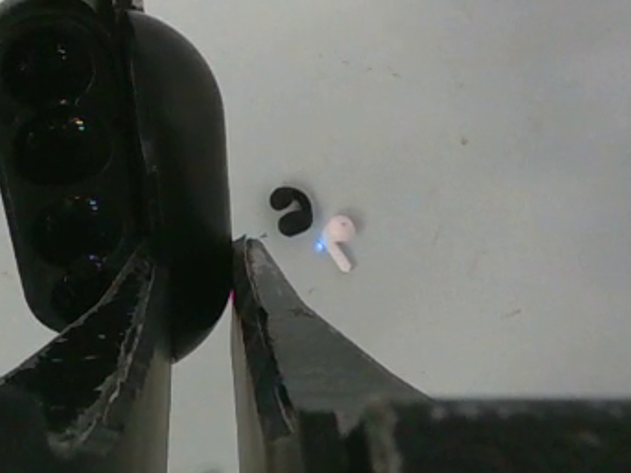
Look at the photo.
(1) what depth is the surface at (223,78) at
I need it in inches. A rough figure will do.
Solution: 17 inches.
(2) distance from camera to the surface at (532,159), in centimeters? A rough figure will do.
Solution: 49 centimeters.
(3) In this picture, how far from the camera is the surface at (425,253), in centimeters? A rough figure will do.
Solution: 47 centimeters.
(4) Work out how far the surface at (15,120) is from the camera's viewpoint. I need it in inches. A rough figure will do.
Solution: 5 inches.
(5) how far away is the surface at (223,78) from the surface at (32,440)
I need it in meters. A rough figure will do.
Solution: 0.39 meters.
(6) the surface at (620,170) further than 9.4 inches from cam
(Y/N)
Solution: Y.
